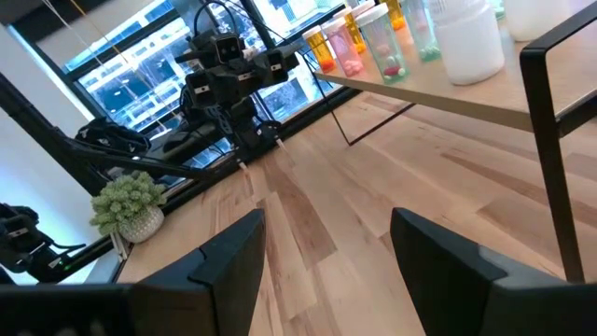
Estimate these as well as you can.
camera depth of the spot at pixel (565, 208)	151 millimeters
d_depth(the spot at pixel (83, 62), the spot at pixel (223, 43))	2642 millimeters
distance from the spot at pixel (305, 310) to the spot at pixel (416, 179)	204 millimeters
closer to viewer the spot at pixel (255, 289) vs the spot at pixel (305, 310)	The spot at pixel (255, 289)
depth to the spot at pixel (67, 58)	3159 millimeters
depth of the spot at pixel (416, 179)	379 millimeters
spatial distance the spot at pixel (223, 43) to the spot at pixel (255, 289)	551 millimeters
